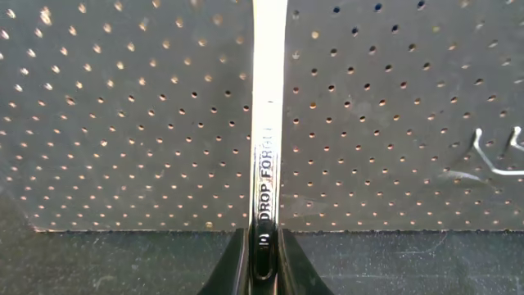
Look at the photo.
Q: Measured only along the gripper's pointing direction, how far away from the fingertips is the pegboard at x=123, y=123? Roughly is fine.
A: 130 mm forward.
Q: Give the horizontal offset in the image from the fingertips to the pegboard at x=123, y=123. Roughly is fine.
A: For the pegboard at x=123, y=123: 120 mm left.
